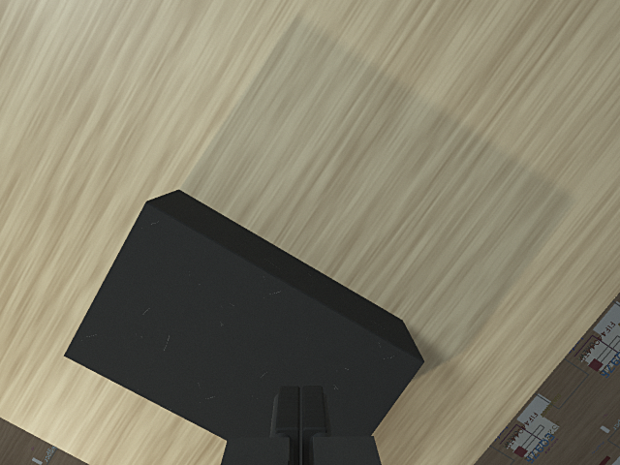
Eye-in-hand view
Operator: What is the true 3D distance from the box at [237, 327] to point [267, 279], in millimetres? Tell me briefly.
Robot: About 36 millimetres apart.
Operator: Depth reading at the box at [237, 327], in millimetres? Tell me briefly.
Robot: Maybe 257 millimetres.
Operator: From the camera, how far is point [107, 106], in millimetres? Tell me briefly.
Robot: That's 292 millimetres.
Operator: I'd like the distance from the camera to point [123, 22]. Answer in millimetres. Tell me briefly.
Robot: 281 millimetres, roughly.
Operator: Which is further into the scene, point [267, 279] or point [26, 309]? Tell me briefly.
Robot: Point [26, 309] is deeper.
